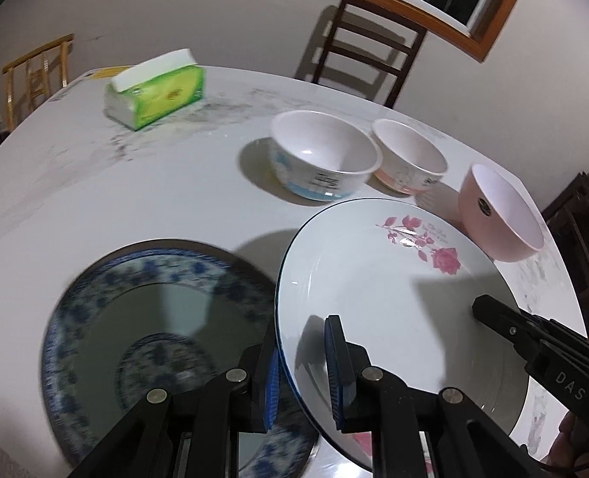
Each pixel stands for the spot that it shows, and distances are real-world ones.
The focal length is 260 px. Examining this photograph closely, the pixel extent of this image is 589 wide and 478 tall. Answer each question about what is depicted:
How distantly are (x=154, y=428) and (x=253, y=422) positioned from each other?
0.029 meters

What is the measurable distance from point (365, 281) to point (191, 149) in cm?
25.5

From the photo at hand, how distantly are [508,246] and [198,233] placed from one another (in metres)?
0.333

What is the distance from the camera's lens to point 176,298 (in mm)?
170

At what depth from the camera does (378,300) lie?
151 millimetres

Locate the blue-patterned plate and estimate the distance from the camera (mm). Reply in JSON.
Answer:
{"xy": [157, 330], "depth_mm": 155}

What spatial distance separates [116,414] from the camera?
113mm

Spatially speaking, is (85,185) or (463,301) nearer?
(463,301)

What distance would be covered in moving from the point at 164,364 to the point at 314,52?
3.734ft

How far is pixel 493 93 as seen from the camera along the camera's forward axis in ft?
2.883

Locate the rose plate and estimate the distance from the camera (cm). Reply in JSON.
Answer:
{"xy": [393, 308], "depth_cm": 15.1}

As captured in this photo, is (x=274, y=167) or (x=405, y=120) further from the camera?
(x=405, y=120)

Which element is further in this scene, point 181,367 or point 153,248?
point 153,248

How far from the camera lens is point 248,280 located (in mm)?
178

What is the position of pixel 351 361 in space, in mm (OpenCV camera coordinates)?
(20, 43, 84)

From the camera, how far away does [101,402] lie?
0.373ft

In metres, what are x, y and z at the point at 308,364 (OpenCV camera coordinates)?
(0.006, 0.054, 0.105)

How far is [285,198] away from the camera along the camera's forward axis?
0.273 meters

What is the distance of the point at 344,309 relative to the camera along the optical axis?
13.9 centimetres
